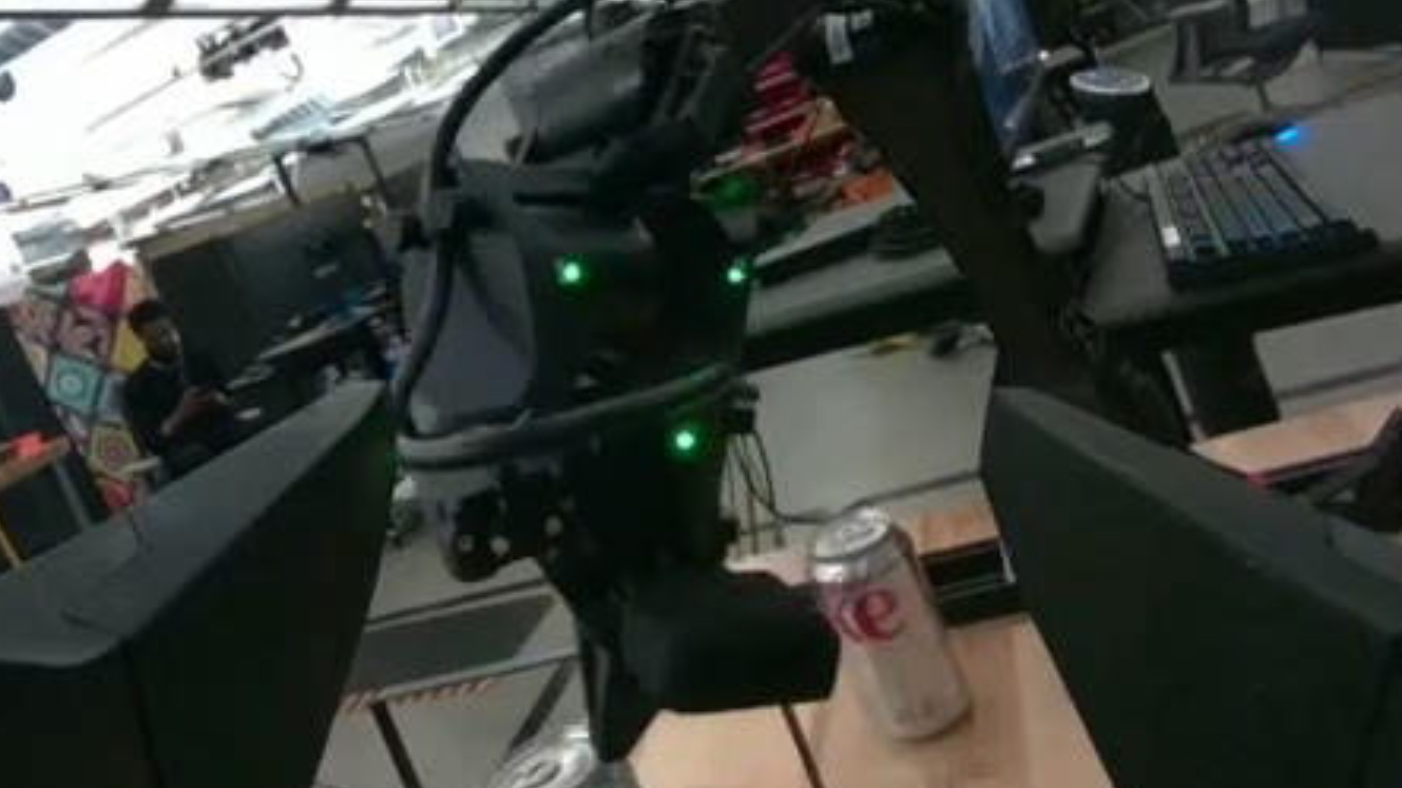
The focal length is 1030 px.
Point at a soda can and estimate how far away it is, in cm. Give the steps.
Pixel: (900, 669)
Edges: (843, 513), (925, 736)
Span in pixels = √((925 - 843)² + (736 - 513)²) = 238 px
Actual span ≈ 13.3 cm
Distance = focal length · actual span / span in pixels = 1030 · 13.3 / 238 = 57.6 cm
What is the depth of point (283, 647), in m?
0.078
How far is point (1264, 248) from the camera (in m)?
0.877
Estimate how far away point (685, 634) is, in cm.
30.0
